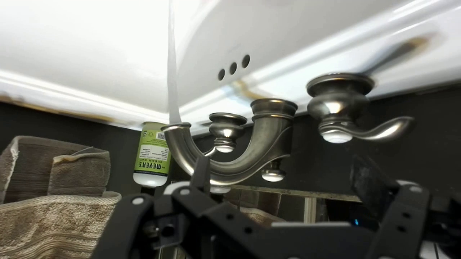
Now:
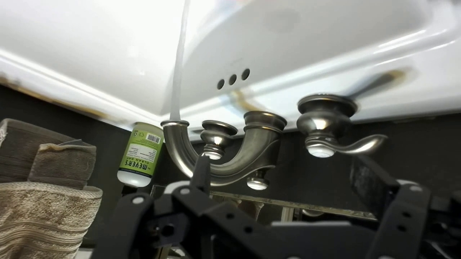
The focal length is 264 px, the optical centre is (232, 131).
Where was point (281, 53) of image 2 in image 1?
[281, 33]
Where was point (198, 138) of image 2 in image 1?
[208, 131]
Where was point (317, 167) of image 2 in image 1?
[336, 152]
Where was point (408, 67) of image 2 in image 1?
[433, 32]
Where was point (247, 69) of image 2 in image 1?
[246, 56]
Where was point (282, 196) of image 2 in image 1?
[301, 186]
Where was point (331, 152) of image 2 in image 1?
[349, 137]
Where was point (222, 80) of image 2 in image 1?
[222, 69]
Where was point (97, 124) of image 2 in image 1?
[106, 128]
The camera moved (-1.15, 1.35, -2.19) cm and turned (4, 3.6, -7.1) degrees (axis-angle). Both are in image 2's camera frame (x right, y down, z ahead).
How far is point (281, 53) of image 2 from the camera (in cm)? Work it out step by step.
Same point in image 1: (281, 33)
Lens distortion: small
With the camera's turn undone = (281, 33) rotated by (-4, -3.6, 7.1) degrees = (273, 60)
Shift in x = 273 − 281 = -8 px, too small to triangulate
Depth ≈ 28.4 cm
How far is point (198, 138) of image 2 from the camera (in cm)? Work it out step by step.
Same point in image 1: (208, 131)
Lens distortion: small
With the camera's turn undone = (208, 131) rotated by (-4, -3.6, 7.1) degrees = (190, 145)
Shift in x = 190 − 198 = -8 px, too small to triangulate
Depth ≈ 50.7 cm
